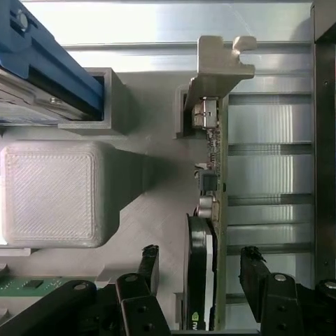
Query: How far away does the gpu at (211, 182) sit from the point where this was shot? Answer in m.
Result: 0.135 metres.
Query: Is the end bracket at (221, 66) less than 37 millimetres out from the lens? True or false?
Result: False.
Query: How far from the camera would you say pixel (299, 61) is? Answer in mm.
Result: 206 millimetres.
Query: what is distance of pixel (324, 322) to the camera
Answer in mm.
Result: 83 millimetres.
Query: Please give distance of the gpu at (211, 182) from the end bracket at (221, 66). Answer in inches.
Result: 2.4 inches.
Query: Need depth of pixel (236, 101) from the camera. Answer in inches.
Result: 8.3 inches.
